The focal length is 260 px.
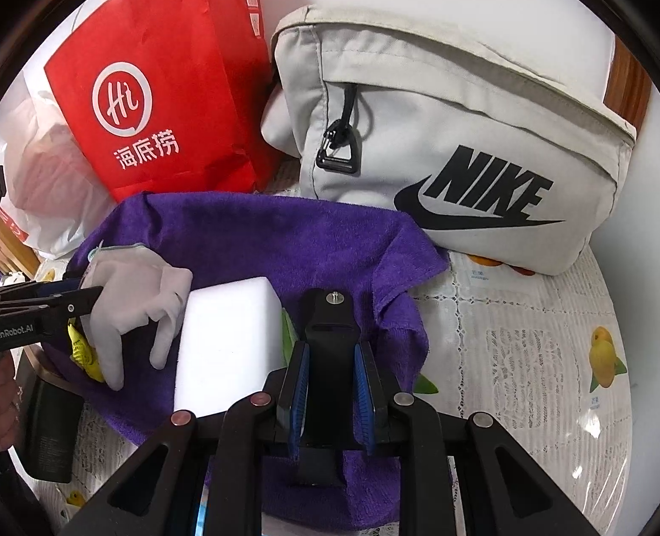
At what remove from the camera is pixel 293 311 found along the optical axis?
18.4cm

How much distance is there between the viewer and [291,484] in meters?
0.108

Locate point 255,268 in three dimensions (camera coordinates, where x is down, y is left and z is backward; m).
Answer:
(0.000, 0.061, -0.208)

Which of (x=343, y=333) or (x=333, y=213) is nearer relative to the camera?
(x=343, y=333)

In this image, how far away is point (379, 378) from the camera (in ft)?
0.289

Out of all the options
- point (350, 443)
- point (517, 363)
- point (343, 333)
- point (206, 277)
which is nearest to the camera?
point (350, 443)

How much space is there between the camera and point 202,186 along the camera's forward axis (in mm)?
240

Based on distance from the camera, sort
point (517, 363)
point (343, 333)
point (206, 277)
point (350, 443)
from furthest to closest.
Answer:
point (206, 277) → point (517, 363) → point (343, 333) → point (350, 443)

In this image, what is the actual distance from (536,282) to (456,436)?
0.681ft

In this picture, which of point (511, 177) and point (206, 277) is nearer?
point (511, 177)

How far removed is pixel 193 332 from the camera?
0.119 meters

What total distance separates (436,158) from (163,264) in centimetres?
21.4

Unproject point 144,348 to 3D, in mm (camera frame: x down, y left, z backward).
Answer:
(64, 154, -169)

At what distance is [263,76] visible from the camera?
8.33 inches

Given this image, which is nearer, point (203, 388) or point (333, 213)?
point (203, 388)

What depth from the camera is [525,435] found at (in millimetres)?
116

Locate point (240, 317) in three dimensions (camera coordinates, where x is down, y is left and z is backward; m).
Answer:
(0.024, 0.043, -0.120)

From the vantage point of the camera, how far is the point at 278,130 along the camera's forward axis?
0.668ft

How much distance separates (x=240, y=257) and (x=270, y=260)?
0.093ft

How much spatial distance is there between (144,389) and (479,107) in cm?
31.1

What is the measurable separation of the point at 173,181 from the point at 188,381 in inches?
8.67

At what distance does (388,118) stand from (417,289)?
4.92 inches

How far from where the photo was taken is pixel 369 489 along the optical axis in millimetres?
91
